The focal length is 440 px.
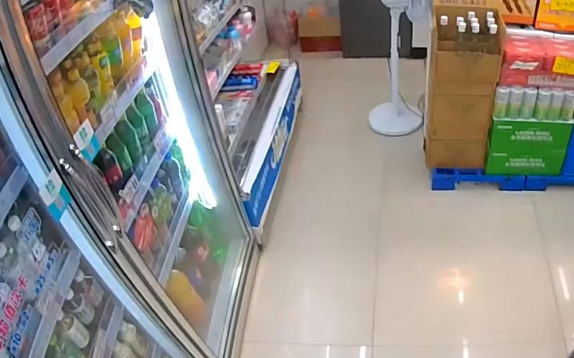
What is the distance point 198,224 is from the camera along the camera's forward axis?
1801mm

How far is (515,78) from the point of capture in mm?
1769

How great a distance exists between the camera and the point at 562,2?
5.491 feet

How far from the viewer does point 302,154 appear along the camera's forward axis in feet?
9.094

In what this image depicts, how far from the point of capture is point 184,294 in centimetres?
157.2

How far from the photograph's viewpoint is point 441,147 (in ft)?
6.915

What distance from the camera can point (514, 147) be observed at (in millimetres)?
1993

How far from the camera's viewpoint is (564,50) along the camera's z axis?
1.692 metres

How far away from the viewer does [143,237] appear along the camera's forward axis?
52.01 inches
